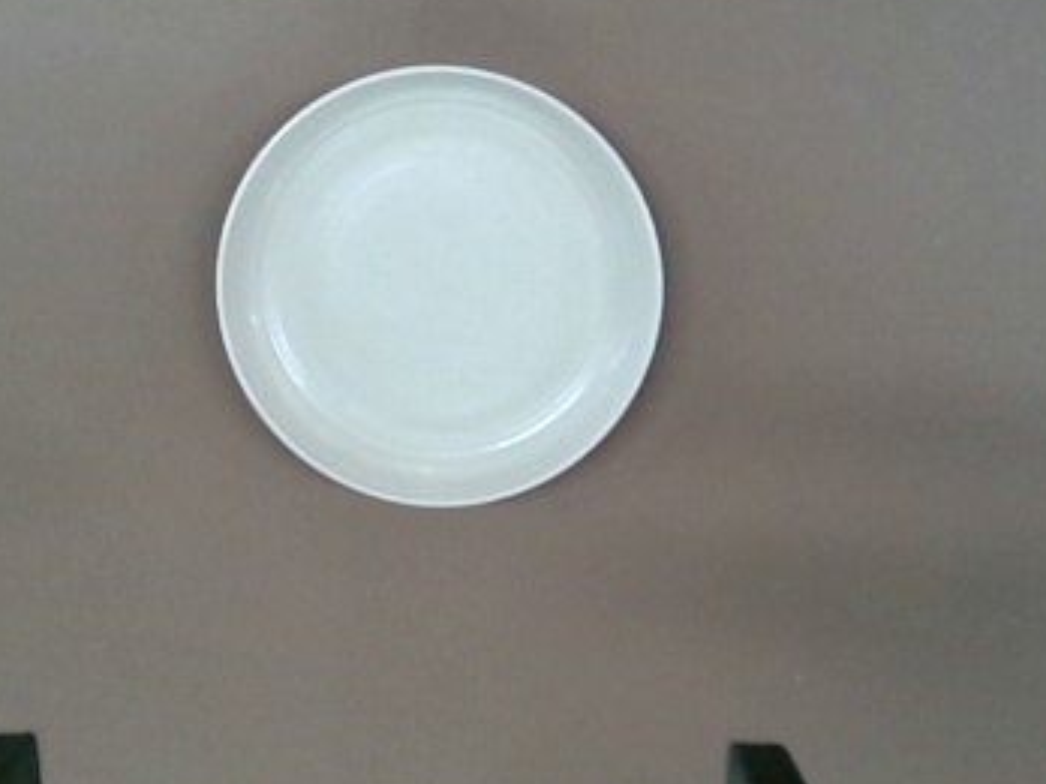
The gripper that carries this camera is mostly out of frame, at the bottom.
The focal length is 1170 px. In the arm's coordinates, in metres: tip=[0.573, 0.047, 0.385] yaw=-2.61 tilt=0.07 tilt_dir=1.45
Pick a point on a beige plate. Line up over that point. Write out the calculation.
Beige plate: pixel (440, 289)
Spot straight below the gripper: (475, 330)
Offset right in the picture ≈ -0.016 m
Offset up in the picture ≈ 0.019 m
Picture right, in the arm's axes = (cos(yaw), sin(yaw)) = (cos(-2.61), sin(-2.61)) = (-0.862, -0.507)
Picture up, in the arm's axes = (-sin(yaw), cos(yaw)) = (0.507, -0.862)
Move = offset right · picture right + offset up · picture up = -0.016 · (-0.862, -0.507) + 0.019 · (0.507, -0.862) = (0.023, -0.008) m
Target = tip + move = (0.573, 0.047) + (0.023, -0.008) = (0.596, 0.039) m
Length of the move = √(0.023² + (-0.008)²) = 0.024 m
Already lined up (within 0.02 m)? 0.024 ≥ 0.02, so no
